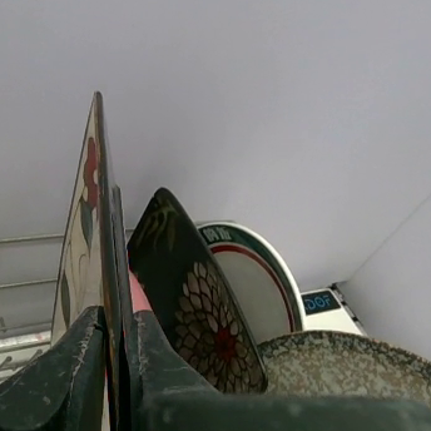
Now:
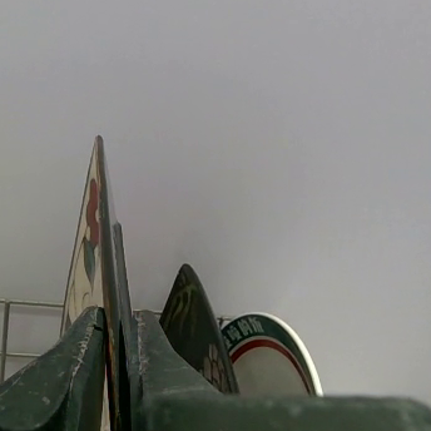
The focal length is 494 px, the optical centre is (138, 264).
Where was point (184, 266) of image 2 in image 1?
[161, 189]
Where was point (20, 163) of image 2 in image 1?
out of view
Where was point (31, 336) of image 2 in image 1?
[10, 266]
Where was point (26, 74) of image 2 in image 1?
[5, 12]
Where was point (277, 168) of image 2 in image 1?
[245, 87]
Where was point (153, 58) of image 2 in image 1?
out of view
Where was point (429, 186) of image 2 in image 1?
[367, 90]
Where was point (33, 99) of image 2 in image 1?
[11, 39]
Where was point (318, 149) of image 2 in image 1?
[284, 66]
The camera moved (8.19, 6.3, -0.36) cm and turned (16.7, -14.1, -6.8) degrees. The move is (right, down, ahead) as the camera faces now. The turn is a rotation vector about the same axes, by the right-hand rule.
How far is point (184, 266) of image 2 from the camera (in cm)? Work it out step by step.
Same point in image 1: (161, 189)
Lens distortion: small
Without the rotation = (161, 189) rotated by (-16.7, 14.1, 6.8) degrees = (288, 345)
Parallax in x = 288 - 184 = 104 px
Pixels from centre = 288 - 138 = 150 px
Depth = (focal length * move right - pixels from centre * move ahead) / parallax = (494 * 8.19 - 150 * (-0.36)) / 104 = (4045.86 - (-54)) / 104 = 4099.86 / 104 = 39.4 cm
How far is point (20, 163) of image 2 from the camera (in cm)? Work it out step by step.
Same point in image 1: out of view, so can't triangulate
Depth by eye ≈ 35.2 cm
